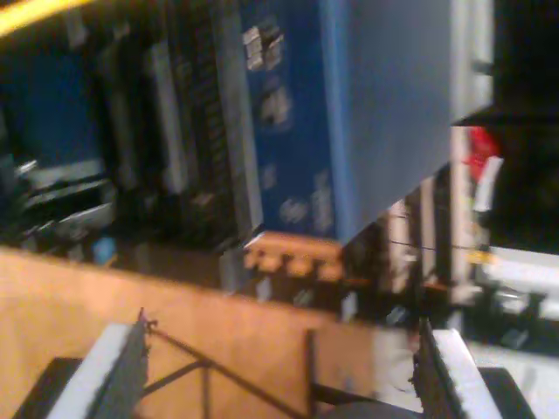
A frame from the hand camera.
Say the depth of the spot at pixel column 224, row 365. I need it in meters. 1.169 meters
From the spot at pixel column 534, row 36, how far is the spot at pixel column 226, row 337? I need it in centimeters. 80.0 centimeters
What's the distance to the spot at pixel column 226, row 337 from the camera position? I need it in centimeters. 111.9 centimeters
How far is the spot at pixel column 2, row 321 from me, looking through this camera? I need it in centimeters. 86.0 centimeters
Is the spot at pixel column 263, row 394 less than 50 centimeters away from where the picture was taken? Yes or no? no
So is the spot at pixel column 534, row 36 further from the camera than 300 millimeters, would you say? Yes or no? yes
